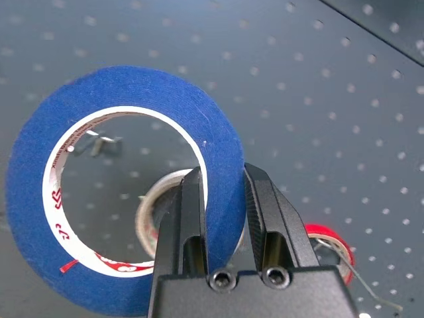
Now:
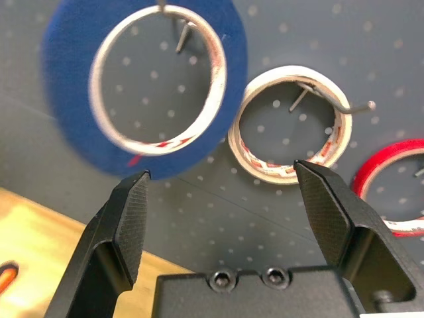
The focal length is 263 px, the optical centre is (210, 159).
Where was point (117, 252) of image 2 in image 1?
on the gripper
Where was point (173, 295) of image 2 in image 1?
on the gripper
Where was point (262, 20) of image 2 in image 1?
[157, 144]
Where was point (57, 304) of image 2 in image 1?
on the gripper
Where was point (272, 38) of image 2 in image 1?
[167, 158]
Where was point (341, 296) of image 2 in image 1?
on the gripper
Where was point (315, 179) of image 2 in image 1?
on the gripper
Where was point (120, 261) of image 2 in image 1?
on the gripper
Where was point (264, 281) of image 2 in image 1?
on the gripper
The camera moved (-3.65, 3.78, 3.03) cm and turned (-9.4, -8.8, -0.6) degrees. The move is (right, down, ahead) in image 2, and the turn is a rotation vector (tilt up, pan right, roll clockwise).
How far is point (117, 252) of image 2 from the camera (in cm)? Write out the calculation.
Match in image 1: it moves with the camera, so can't triangulate
Depth by eye: about 8.1 cm
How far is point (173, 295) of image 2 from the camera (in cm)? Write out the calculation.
Match in image 1: it moves with the camera, so can't triangulate
Depth by eye: about 5.9 cm
